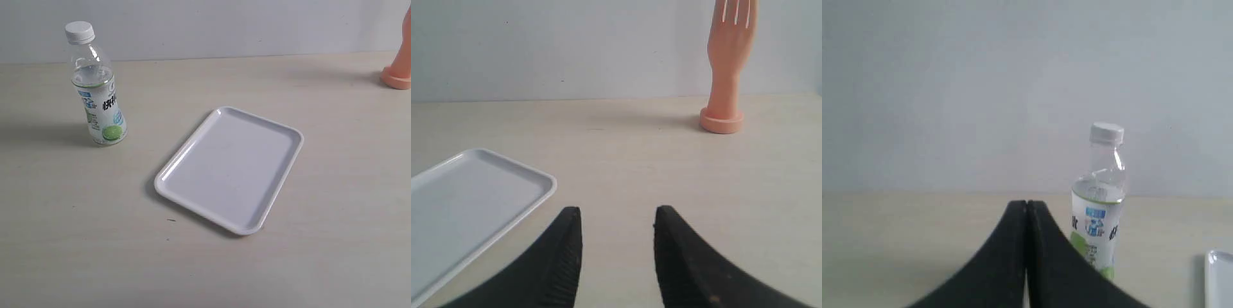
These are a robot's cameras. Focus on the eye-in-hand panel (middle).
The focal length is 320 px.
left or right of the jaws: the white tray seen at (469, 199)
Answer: left
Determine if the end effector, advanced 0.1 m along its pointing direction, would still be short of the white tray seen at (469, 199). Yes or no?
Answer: yes
